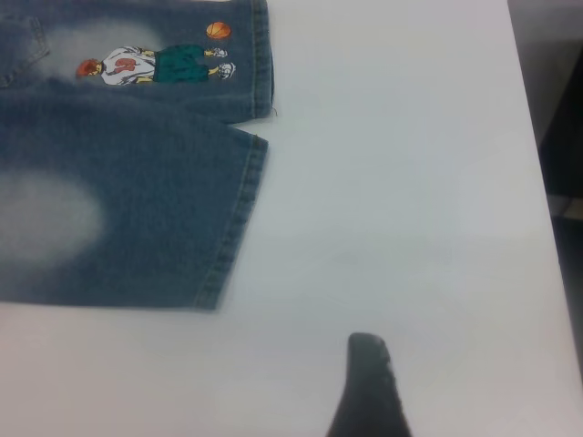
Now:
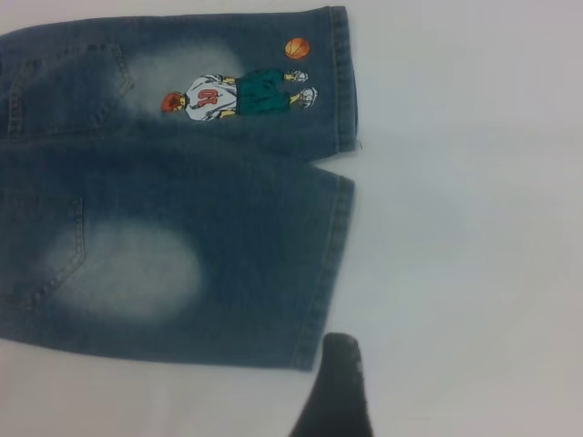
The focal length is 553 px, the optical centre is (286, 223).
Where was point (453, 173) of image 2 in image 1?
[361, 138]
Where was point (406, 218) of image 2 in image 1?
[317, 175]
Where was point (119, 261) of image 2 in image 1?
[14, 209]
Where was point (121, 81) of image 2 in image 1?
[36, 48]
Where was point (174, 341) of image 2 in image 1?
[67, 287]
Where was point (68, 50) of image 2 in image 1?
out of view
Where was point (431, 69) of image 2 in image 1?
[343, 54]
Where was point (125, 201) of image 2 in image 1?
[27, 152]
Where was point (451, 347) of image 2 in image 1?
[356, 288]
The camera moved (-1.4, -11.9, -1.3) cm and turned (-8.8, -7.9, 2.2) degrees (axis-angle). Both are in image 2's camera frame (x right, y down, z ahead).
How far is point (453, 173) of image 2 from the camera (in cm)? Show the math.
Same point in image 1: (361, 138)
Lens distortion: small
With the camera's turn undone = (361, 138) rotated by (8.8, 7.9, -2.2) degrees = (440, 40)
Disparity in y = 40 - 173 = -133 px
Pixels from centre = 40 - 223 = -183 px
Depth = (focal length * move down - pixels from centre * move ahead) / disparity = (553 * (-11.9) - (-183) * (-1.3)) / (-133) = (-6580.7 - 237.9) / (-133) = -6818.6 / (-133) = 51.3 cm
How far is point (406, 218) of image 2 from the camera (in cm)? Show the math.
Same point in image 1: (317, 175)
Lens distortion: small
With the camera's turn undone = (317, 175) rotated by (8.8, 7.9, -2.2) degrees = (393, 83)
Disparity in y = 83 - 218 = -135 px
Pixels from centre = 83 - 223 = -140 px
Depth = (focal length * move down - pixels from centre * move ahead) / disparity = (553 * (-11.9) - (-140) * (-1.3)) / (-135) = (-6580.7 - 182) / (-135) = -6762.7 / (-135) = 50.1 cm
